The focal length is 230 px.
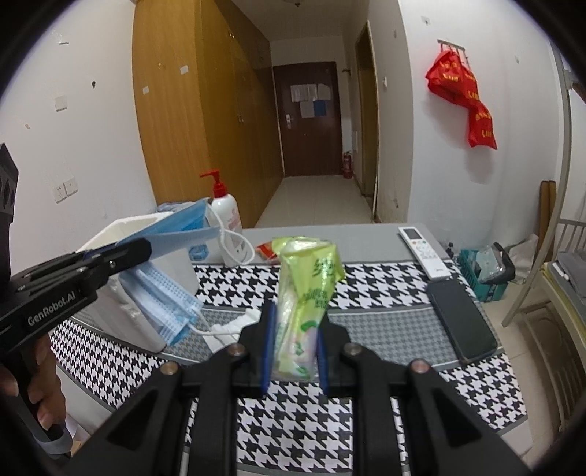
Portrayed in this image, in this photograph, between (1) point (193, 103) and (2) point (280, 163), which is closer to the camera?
(1) point (193, 103)

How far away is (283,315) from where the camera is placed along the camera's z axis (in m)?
0.10

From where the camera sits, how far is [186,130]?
122.9cm

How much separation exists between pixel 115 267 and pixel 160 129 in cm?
162.9

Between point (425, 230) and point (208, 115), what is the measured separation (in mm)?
1454

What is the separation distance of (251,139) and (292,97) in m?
1.68

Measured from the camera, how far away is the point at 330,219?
2.29m

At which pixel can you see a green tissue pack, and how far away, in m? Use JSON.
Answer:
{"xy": [306, 289], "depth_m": 0.107}

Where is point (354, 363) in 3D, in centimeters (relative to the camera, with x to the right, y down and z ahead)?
(2.1, 3.9, 6.8)

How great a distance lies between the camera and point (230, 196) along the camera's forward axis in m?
0.41

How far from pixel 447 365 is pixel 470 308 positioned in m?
0.11

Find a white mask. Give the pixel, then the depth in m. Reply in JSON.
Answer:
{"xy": [229, 327], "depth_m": 0.316}

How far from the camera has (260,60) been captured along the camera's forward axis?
221.3 cm

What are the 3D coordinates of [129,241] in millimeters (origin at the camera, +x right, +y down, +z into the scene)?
(-118, -5, 130)

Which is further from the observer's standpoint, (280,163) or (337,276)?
(280,163)

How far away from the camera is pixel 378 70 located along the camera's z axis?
1.30 metres

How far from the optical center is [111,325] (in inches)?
10.33

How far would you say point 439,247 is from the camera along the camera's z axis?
1.431ft

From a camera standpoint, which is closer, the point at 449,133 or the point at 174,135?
the point at 449,133
